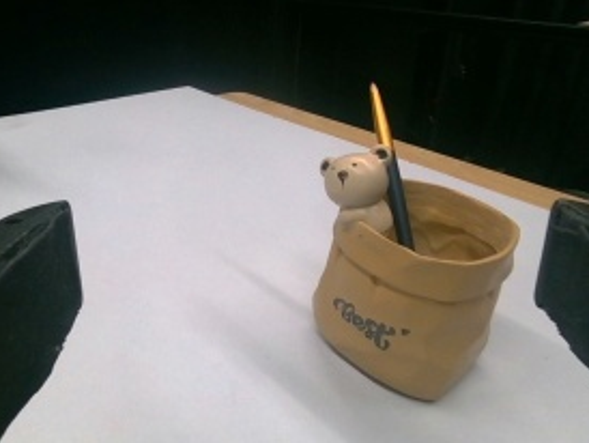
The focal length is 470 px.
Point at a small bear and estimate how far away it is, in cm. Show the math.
Position in the image: (353, 173)
Endpoints: (327, 192), (385, 187)
Span in the image = √((385 − 327)² + (192 − 187)²) = 58 px
Physical span ≈ 2.5 cm
Depth = focal length × physical span / span in the image = 470 × 2.5 / 58 = 20.3 cm
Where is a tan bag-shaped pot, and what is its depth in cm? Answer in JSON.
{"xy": [403, 302], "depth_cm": 19.1}
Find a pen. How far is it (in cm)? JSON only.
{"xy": [392, 186], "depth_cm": 21.3}
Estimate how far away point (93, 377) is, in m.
0.217
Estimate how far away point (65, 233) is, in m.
0.082
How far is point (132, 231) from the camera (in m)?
0.335
